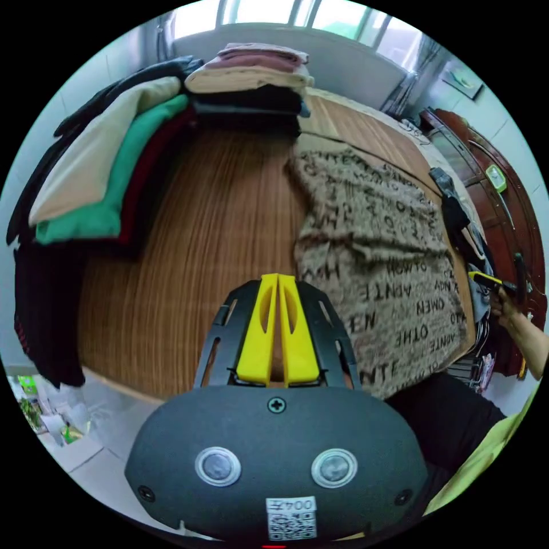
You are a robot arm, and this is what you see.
Operator: In terms of distance to the camera, which is greater: the surface at [307, 191] or the surface at [168, 326]?
[A] the surface at [307, 191] [B] the surface at [168, 326]
Robot: [A] the surface at [307, 191]
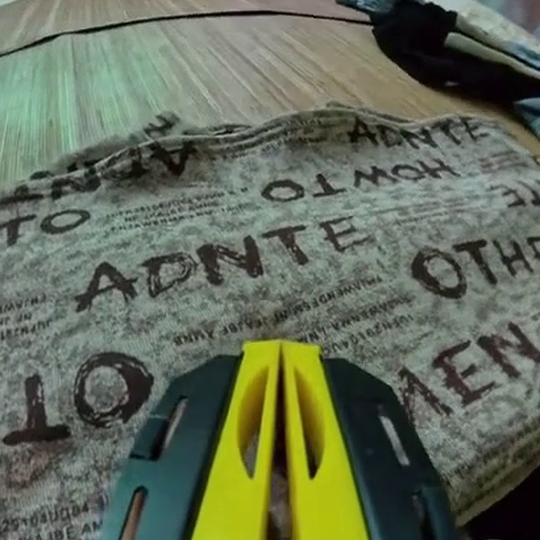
Operator: In terms of distance to the camera, which is greater: the surface at [37, 128] or the surface at [481, 324]?
[A] the surface at [481, 324] [B] the surface at [37, 128]
Robot: [B] the surface at [37, 128]
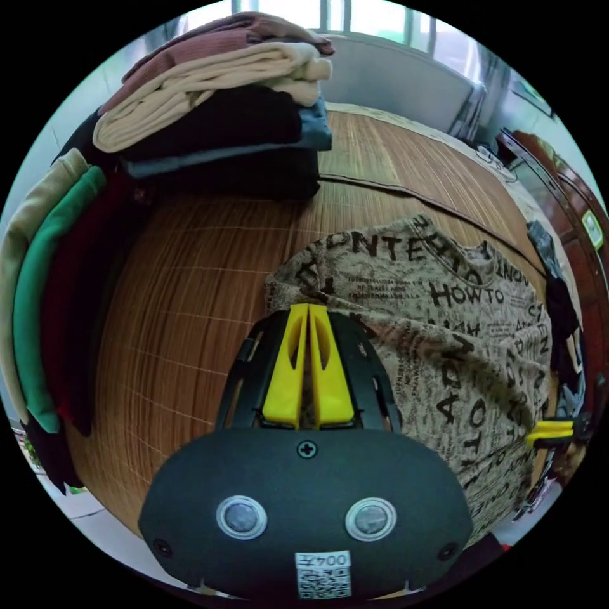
Operator: In terms of distance to the camera, which is greater: the surface at [450, 373] or the surface at [401, 261]?
[A] the surface at [401, 261] [B] the surface at [450, 373]
Robot: [A] the surface at [401, 261]
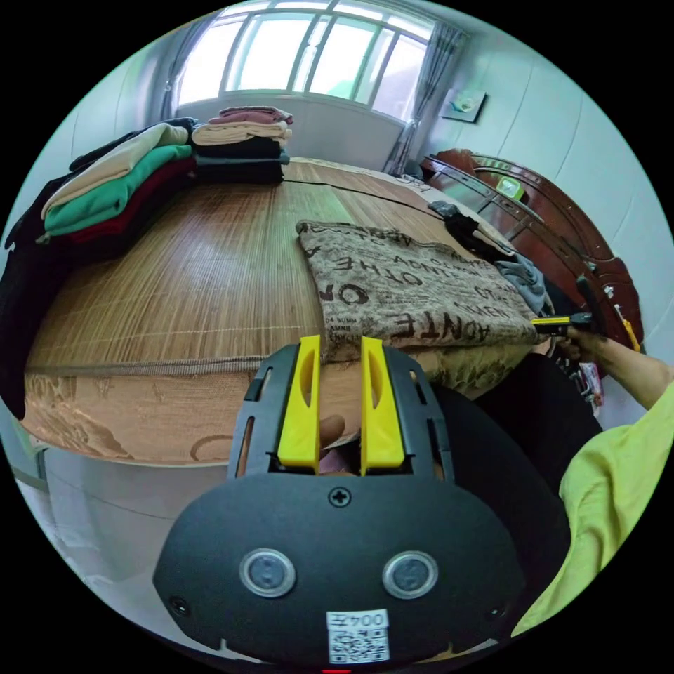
Operator: In terms of distance to the camera, which is greater: the surface at [495, 344] or the surface at [177, 444]?
[A] the surface at [495, 344] [B] the surface at [177, 444]
Robot: [A] the surface at [495, 344]
